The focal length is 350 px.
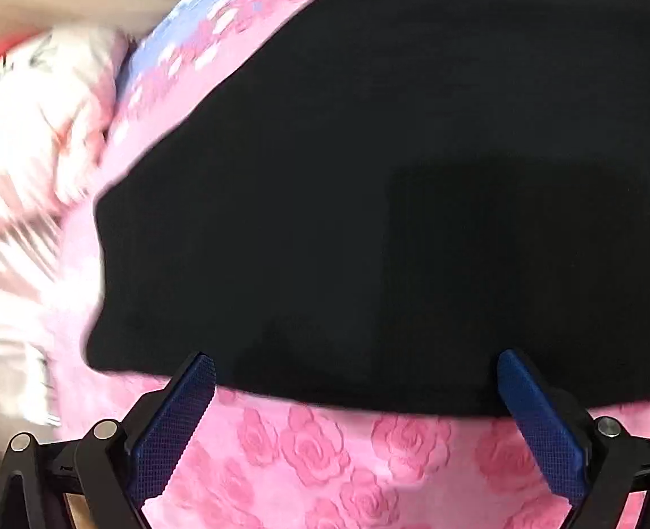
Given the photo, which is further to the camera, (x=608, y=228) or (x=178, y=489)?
(x=178, y=489)

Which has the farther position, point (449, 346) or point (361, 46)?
point (361, 46)

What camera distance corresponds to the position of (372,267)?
146 mm

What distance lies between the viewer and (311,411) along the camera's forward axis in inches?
6.29

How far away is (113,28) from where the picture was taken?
43.9 centimetres

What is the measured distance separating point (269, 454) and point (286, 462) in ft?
0.040

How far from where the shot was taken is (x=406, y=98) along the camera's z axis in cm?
14.8

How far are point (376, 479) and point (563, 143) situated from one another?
162 millimetres

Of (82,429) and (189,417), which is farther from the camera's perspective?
(82,429)

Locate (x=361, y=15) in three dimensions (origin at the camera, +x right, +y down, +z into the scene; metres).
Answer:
(0.018, -0.142, 0.165)

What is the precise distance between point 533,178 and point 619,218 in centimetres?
3.8

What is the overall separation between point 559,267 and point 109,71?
0.669 m

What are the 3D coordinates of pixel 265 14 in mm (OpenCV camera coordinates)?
(-63, -240, 277)

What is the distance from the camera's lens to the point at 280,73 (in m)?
0.194

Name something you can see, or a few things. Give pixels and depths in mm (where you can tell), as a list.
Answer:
- black pants [466, 170]: 130 mm
- pillow [23, 130]
- pink rose blanket [330, 488]: 146 mm

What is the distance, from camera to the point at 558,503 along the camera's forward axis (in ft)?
0.295

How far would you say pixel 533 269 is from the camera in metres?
0.112

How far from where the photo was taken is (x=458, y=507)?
0.369 ft
